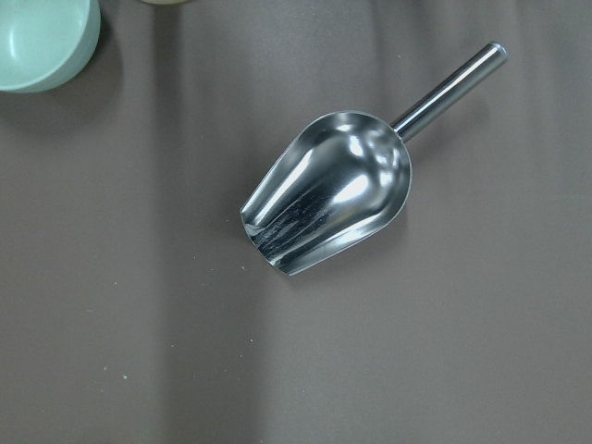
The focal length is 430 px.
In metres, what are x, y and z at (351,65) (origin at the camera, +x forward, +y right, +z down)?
(0.365, 0.046, -0.133)

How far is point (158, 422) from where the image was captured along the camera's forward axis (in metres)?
0.37

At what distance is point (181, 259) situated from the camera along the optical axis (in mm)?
374

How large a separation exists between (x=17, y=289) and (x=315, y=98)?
0.32 m

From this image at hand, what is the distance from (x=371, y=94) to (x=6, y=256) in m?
0.35

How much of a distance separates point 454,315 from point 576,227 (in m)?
0.12

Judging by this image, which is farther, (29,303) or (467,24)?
(29,303)

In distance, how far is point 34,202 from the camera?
386 mm

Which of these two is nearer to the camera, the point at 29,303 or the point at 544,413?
the point at 544,413

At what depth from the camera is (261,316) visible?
0.37m

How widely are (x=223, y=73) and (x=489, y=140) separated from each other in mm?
233

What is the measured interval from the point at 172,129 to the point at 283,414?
264 millimetres

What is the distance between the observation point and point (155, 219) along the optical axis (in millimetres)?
376

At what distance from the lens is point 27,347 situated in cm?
38.3

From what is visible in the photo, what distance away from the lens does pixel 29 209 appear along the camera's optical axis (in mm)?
386

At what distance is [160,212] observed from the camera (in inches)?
14.80

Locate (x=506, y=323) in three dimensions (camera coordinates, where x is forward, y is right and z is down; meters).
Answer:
(0.350, 0.172, 0.084)

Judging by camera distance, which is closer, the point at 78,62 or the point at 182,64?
the point at 78,62

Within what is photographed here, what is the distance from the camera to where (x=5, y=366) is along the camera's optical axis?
385mm

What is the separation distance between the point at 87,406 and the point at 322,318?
0.732 ft

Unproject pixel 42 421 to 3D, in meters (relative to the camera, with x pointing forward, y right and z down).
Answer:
(0.381, -0.228, 0.180)
